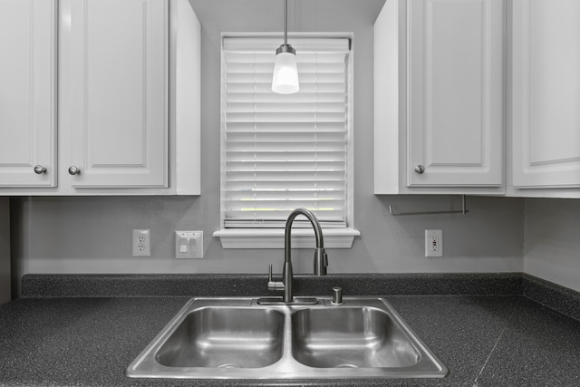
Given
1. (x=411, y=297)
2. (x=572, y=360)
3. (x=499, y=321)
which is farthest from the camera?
(x=411, y=297)

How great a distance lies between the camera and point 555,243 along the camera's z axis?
1.30 m

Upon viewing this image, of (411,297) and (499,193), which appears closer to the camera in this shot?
(499,193)

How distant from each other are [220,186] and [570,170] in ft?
4.09

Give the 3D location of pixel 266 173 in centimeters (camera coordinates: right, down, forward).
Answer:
(-11, -9, 153)

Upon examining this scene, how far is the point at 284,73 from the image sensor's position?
43.8 inches

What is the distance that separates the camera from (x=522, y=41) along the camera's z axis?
1.09 meters

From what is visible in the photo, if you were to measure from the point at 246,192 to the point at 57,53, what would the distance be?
2.89ft

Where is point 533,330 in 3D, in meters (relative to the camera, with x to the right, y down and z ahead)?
(0.81, 0.45, 1.06)

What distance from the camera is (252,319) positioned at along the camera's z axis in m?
1.27

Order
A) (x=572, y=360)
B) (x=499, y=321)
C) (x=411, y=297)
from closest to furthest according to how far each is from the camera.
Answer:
(x=572, y=360) < (x=499, y=321) < (x=411, y=297)

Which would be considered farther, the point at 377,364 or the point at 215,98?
the point at 215,98

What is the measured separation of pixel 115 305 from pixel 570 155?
64.6 inches

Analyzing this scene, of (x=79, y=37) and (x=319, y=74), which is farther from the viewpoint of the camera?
(x=319, y=74)

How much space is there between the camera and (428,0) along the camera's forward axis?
114cm

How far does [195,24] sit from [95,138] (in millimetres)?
635

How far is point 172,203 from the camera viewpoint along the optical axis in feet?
4.75

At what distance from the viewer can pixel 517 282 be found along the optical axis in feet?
4.67

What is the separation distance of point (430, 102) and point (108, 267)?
150 centimetres

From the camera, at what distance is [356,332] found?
4.14 ft

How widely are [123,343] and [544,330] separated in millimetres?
1342

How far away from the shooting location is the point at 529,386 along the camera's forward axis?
2.43ft

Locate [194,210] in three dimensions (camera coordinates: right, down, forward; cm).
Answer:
(-43, 8, 146)
